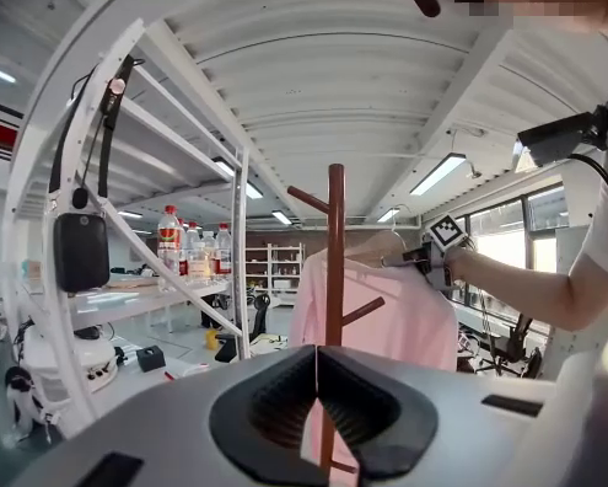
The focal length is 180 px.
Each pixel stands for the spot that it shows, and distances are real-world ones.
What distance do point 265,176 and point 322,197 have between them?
169.1 cm

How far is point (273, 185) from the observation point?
9.426 ft

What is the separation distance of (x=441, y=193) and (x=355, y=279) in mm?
4066

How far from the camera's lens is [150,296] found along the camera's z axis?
0.372 meters

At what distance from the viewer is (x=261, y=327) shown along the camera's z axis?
1952 mm

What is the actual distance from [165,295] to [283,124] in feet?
6.294

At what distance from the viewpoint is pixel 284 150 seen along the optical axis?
2262mm

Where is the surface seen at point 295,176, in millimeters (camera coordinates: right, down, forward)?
(-147, -1108, 3014)

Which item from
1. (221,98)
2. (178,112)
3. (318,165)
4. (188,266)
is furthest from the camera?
(318,165)

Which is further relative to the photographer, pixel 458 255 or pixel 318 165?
pixel 318 165

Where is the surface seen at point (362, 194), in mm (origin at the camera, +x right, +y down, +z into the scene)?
(1219, -1031, 3742)

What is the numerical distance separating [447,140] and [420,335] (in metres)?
2.379

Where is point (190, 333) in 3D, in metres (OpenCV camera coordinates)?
(-2.329, 1.788, 3.231)

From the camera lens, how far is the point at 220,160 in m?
1.789

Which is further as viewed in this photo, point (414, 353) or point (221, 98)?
point (221, 98)

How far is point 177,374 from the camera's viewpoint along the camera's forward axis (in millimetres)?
624

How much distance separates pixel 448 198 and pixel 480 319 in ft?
8.504

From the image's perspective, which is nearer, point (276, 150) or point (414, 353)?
point (414, 353)

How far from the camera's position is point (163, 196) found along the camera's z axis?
31.15 inches

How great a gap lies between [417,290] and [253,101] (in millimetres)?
1848

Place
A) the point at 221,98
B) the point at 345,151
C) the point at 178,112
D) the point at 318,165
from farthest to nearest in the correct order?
the point at 318,165 → the point at 345,151 → the point at 221,98 → the point at 178,112

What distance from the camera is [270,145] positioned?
213.4 centimetres

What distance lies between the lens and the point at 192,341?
9.648ft
